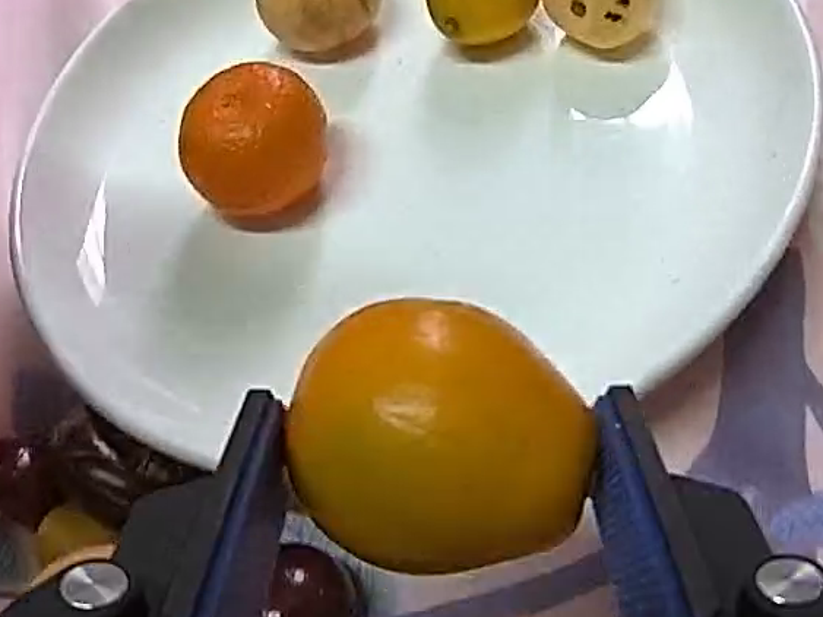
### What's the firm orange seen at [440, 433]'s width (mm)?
39

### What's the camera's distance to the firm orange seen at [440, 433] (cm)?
10.3

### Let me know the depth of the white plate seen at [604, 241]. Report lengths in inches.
9.9

